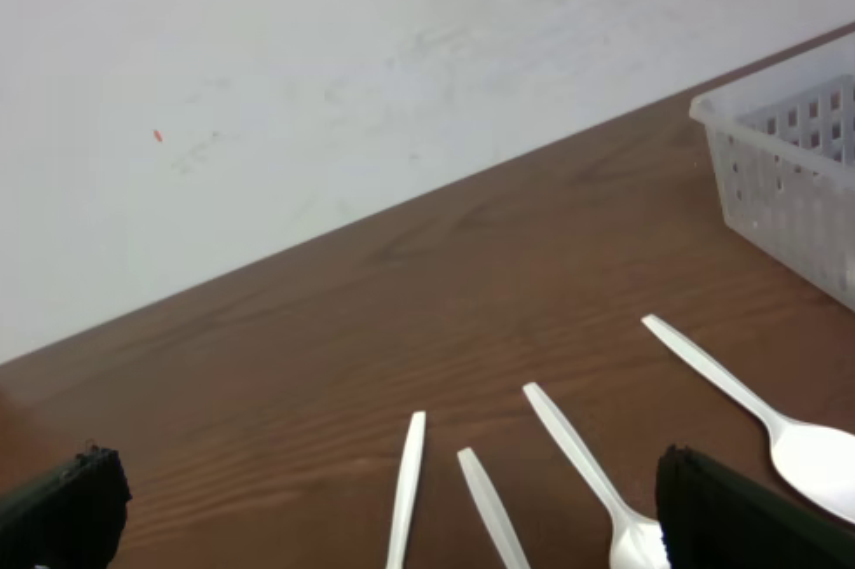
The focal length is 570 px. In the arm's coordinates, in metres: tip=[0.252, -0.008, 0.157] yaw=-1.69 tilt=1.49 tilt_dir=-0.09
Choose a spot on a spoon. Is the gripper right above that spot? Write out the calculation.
Spoon: at (840, 470)
Spot straight below the gripper: below the image
Offset right in the image ≈ 0.133 m
Offset up in the image ≈ 0.087 m
Image right, in the arm's axes = (cos(yaw), sin(yaw)) = (cos(-1.69), sin(-1.69)) = (-0.119, -0.993)
Image up, in the arm's axes = (-sin(yaw), cos(yaw)) = (0.993, -0.119)
Move = offset right × image right + offset up × image up = 0.133 × (-0.119, -0.993) + 0.087 × (0.993, -0.119) = (0.071, -0.142) m
Target = tip + move = (0.252, -0.008) + (0.071, -0.142) = (0.323, -0.150) m
Distance to move = √(0.071² + (-0.142)²) = 0.159 m
Lined up (within 0.02 m)? 0.159 ≥ 0.02, so no
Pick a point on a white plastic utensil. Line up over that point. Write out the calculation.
White plastic utensil: at (491, 507)
Spot straight below the gripper: below the image
Offset right in the image ≈ -0.008 m
Offset up in the image ≈ 0.115 m
Image right, in the arm's axes = (cos(yaw), sin(yaw)) = (cos(-1.69), sin(-1.69)) = (-0.119, -0.993)
Image up, in the arm's axes = (-sin(yaw), cos(yaw)) = (0.993, -0.119)
Move = offset right × image right + offset up × image up = -0.008 × (-0.119, -0.993) + 0.115 × (0.993, -0.119) = (0.115, -0.006) m
Target = tip + move = (0.252, -0.008) + (0.115, -0.006) = (0.367, -0.014) m
Distance to move = √(0.115² + (-0.006)²) = 0.115 m
Lined up already (within 0.02 m)? 0.115 ≥ 0.02, so no
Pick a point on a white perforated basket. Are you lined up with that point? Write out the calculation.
White perforated basket: at (824, 123)
Spot straight below the gripper: below the image
Offset right in the image ≈ 0.250 m
Offset up in the image ≈ 0.289 m
Image right, in the arm's axes = (cos(yaw), sin(yaw)) = (cos(-1.69), sin(-1.69)) = (-0.119, -0.993)
Image up, in the arm's axes = (-sin(yaw), cos(yaw)) = (0.993, -0.119)
Move = offset right × image right + offset up × image up = 0.250 × (-0.119, -0.993) + 0.289 × (0.993, -0.119) = (0.257, -0.283) m
Target = tip + move = (0.252, -0.008) + (0.257, -0.283) = (0.509, -0.291) m
Distance to move = √(0.257² + (-0.283)²) = 0.382 m
Lined up (within 0.02 m)? 0.382 ≥ 0.02, so no
